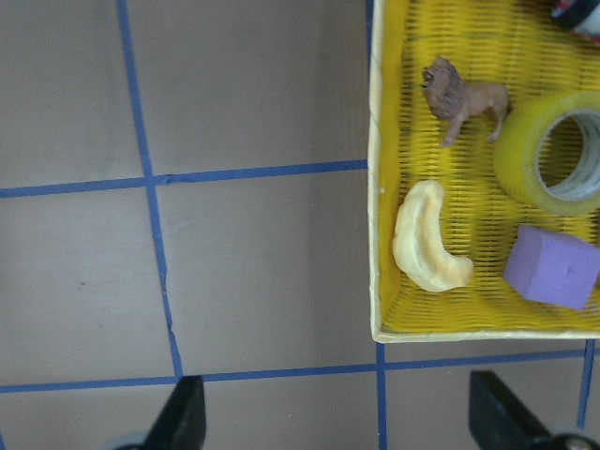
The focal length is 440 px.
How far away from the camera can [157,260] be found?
479mm

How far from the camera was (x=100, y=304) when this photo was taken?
0.493m

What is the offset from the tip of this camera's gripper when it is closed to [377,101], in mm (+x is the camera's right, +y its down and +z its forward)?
(52, -163, 208)

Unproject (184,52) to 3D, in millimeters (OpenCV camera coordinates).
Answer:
(-114, -171, 425)

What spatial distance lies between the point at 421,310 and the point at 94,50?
1.364 ft

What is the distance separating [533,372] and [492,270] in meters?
0.144

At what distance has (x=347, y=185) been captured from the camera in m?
0.455

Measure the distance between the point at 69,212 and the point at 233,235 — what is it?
0.584 feet

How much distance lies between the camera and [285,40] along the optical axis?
0.421m

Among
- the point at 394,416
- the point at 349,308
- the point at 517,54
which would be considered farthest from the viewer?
the point at 394,416

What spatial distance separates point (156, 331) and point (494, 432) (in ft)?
1.440

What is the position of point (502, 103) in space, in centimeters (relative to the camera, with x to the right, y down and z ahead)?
(18.8, -11.5, 40.6)

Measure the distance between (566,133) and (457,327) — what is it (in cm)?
22.4

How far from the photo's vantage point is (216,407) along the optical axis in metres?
0.523

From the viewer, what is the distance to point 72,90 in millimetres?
436

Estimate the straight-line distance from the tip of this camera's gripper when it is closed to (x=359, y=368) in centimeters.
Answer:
36.7

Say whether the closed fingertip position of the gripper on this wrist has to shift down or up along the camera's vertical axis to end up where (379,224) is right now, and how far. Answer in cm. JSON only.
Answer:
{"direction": "up", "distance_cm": 6.0}

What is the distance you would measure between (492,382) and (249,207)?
1.163 ft

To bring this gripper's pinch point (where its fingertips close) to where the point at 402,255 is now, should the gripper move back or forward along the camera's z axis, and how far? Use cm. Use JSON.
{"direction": "forward", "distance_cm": 24.9}

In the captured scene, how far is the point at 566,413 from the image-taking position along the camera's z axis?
1.697 ft

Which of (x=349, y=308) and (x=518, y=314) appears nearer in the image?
(x=518, y=314)

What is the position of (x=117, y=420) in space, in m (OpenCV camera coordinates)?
(-0.224, 0.237, 0.530)

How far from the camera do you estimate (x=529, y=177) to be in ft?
1.272

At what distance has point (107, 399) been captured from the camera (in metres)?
0.524

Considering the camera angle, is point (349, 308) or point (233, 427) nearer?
point (349, 308)

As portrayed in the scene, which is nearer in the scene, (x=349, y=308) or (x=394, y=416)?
(x=349, y=308)

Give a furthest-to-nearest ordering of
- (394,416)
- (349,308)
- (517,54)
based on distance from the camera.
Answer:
1. (394,416)
2. (349,308)
3. (517,54)
